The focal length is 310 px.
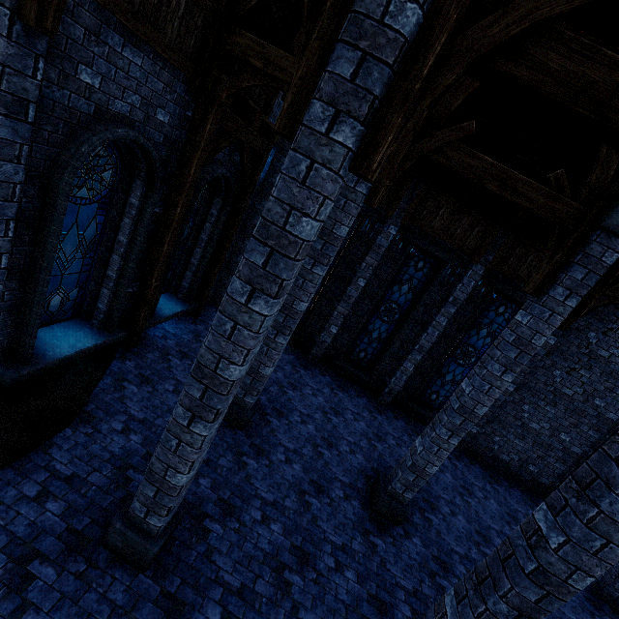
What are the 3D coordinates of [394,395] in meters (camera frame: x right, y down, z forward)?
(3.06, 3.09, 11.18)

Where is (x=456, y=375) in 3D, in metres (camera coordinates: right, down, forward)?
(5.24, 2.37, 11.06)

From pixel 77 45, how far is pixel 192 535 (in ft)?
22.2

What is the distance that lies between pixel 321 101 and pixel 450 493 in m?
10.0

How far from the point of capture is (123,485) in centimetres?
488

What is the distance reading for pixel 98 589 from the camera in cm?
375

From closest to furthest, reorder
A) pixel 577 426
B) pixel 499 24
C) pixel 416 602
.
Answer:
pixel 499 24
pixel 416 602
pixel 577 426

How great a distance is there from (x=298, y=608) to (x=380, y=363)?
7560mm

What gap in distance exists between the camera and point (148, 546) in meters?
3.93

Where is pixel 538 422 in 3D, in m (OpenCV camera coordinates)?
(7.69, 3.79, 10.41)

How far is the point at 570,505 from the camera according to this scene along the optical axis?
10.0 feet

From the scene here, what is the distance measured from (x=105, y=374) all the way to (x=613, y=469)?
26.4 feet

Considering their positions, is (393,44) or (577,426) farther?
(577,426)

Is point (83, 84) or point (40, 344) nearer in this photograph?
point (83, 84)

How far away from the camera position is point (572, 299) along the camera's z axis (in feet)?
16.8

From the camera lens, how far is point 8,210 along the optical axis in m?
3.90

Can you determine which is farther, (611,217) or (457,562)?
(457,562)

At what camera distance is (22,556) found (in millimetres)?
3688

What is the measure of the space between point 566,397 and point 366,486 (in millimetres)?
7598

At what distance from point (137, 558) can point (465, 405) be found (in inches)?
225

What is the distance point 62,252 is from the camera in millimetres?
5461

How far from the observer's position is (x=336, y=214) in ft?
18.2

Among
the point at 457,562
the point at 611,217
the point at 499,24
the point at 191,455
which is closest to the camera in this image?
the point at 499,24
